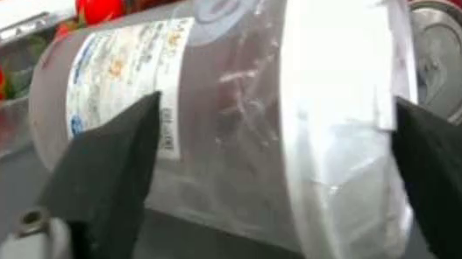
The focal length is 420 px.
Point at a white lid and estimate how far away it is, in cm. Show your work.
Pixel: (346, 46)
Edge pixels: (280, 110), (394, 110)
Apparent size = 394 - 280 = 114 px
Actual size ≈ 3.2 cm
Depth = focal length · actual size / apparent size = 420 · 3.2 / 114 = 11.8 cm
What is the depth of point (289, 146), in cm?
10.8
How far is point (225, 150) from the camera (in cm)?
12.9
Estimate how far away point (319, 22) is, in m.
0.11
